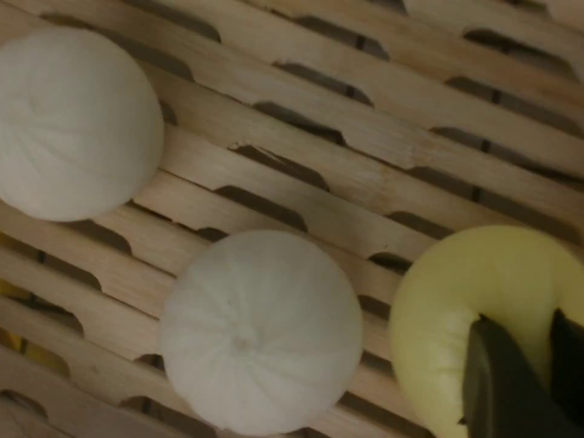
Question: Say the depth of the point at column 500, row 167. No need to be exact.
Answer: 16 cm

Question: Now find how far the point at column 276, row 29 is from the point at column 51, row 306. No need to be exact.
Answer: 11 cm

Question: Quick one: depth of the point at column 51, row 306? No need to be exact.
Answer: 17 cm

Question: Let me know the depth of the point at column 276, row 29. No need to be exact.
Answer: 17 cm

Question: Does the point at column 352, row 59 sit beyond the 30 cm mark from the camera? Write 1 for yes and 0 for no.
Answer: 0

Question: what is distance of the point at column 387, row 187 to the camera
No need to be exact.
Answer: 16 cm

